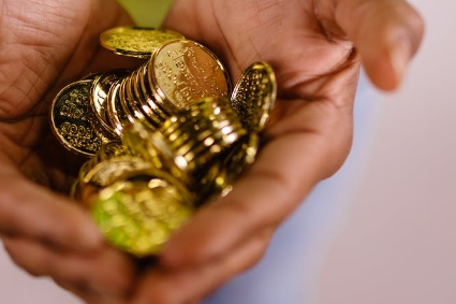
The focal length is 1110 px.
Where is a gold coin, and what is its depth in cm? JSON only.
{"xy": [140, 215], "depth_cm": 38.3}
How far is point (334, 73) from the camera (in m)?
0.409
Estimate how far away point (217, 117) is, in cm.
40.8
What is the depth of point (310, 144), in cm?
38.3
